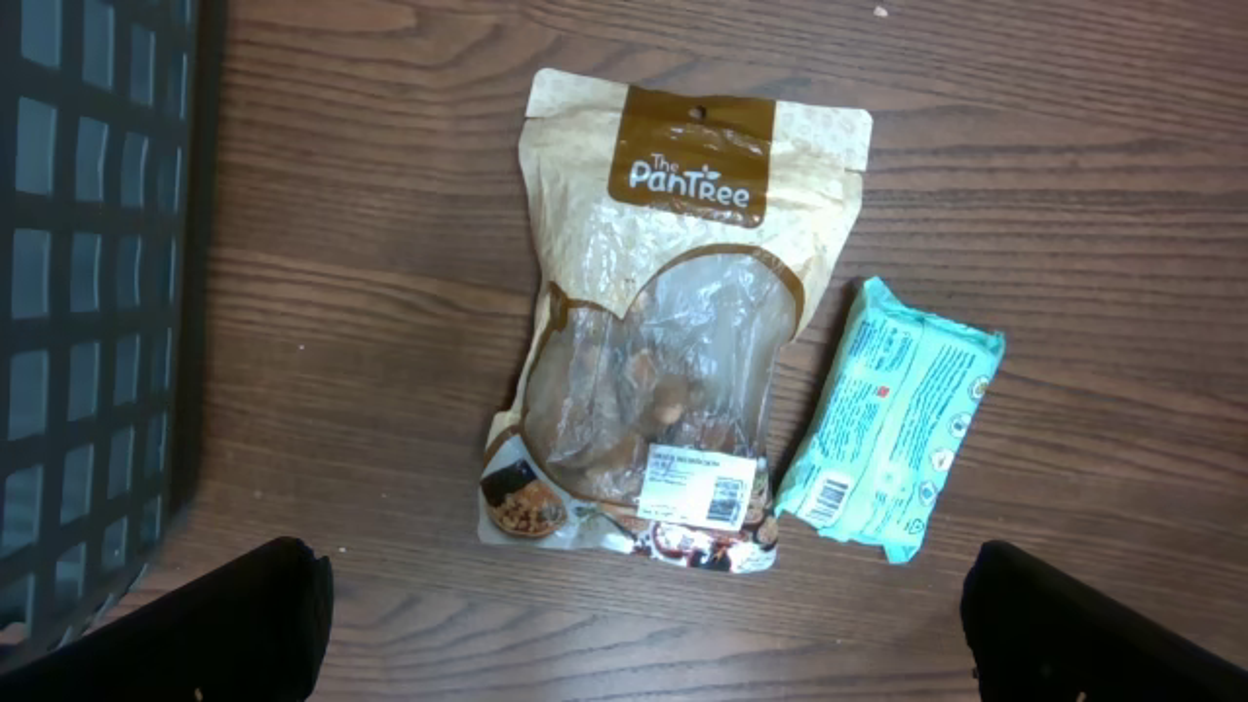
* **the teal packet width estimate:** 7.2 cm
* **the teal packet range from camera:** 29.2 cm
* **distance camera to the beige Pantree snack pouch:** 28.0 cm
